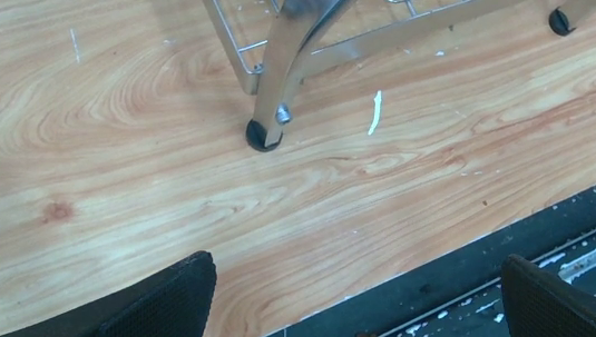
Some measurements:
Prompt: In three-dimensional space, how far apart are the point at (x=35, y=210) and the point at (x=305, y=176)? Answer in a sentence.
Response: Measured point to point, the point at (x=35, y=210) and the point at (x=305, y=176) are 15.9 cm apart.

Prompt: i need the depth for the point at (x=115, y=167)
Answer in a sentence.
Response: Measured from the camera, the point at (x=115, y=167) is 30.5 cm away.

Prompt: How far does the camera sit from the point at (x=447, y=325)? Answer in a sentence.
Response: The z-distance from the camera to the point at (x=447, y=325) is 30.8 cm.

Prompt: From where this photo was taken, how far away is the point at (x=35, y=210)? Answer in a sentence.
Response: From the viewpoint of this photo, the point at (x=35, y=210) is 29.3 cm away.

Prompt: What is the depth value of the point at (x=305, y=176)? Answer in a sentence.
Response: The point at (x=305, y=176) has a depth from the camera of 31.9 cm.

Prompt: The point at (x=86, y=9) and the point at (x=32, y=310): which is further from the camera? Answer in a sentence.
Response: Of the pair the point at (x=86, y=9) and the point at (x=32, y=310), the one farther out is the point at (x=86, y=9).

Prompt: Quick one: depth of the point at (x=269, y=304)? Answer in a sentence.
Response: Looking through the camera, the point at (x=269, y=304) is about 29.7 cm away.

